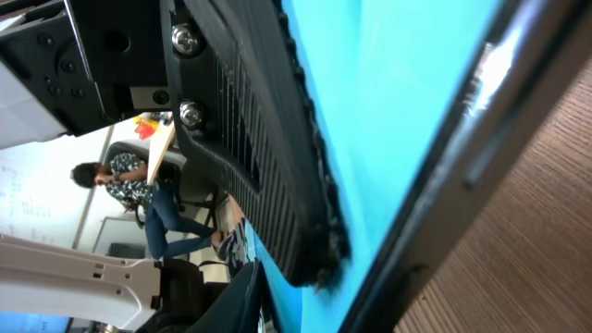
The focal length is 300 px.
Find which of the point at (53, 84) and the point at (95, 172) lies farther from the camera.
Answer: The point at (95, 172)
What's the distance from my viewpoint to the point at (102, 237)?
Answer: 2910mm
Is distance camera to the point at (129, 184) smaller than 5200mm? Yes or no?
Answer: Yes
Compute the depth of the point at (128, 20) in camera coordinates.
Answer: 85mm
